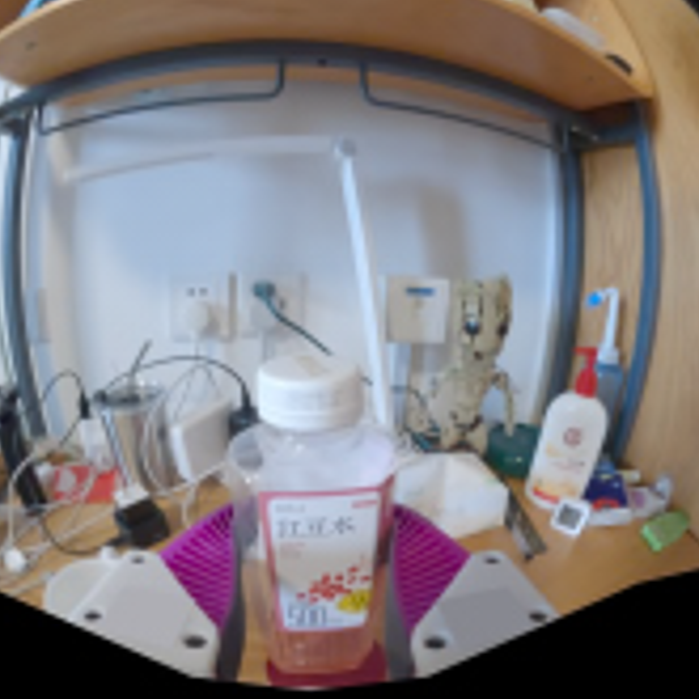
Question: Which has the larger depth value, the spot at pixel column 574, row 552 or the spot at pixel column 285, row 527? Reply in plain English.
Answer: That's the spot at pixel column 574, row 552.

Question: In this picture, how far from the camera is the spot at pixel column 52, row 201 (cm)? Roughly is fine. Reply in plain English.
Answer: Around 36 centimeters.

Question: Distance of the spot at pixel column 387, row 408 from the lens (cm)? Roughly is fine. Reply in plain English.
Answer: About 46 centimeters.

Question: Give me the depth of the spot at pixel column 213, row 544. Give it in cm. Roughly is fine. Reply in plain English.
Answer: Its depth is about 10 centimeters.

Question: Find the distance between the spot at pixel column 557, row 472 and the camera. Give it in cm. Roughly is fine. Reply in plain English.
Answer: It's 35 centimeters away.

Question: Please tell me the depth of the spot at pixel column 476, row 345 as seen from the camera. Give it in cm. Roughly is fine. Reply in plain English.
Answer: Its depth is about 37 centimeters.

